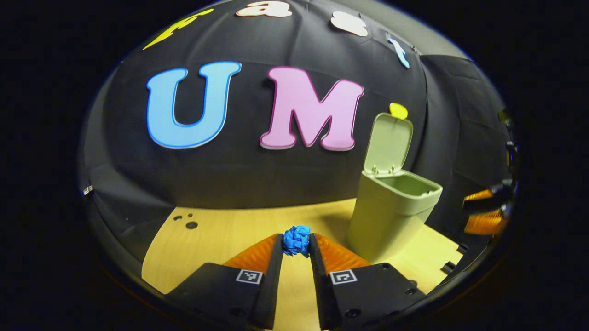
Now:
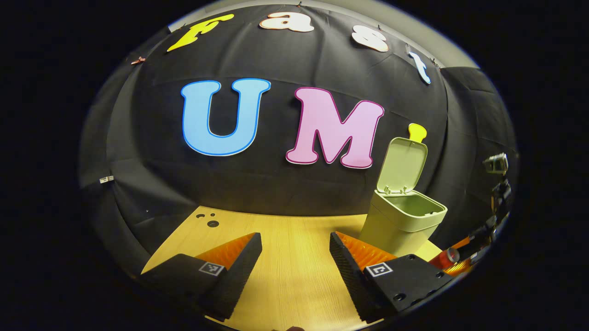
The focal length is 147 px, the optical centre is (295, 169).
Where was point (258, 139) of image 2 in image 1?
[229, 126]
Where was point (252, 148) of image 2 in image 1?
[223, 136]
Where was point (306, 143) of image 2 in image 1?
[281, 125]
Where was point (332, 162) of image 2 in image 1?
[311, 145]
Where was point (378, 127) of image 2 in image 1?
[358, 106]
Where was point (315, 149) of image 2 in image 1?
[292, 131]
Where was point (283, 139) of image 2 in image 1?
[257, 123]
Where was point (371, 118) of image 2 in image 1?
[350, 97]
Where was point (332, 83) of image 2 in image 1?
[308, 63]
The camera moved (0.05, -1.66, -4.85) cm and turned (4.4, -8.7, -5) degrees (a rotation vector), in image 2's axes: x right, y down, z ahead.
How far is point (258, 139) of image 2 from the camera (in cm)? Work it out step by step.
Same point in image 1: (229, 126)
Lens distortion: too large to triangulate
Depth by eye ≈ 46.6 cm
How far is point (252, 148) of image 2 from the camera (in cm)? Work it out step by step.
Same point in image 1: (223, 136)
Lens distortion: too large to triangulate
Depth by eye ≈ 47.5 cm
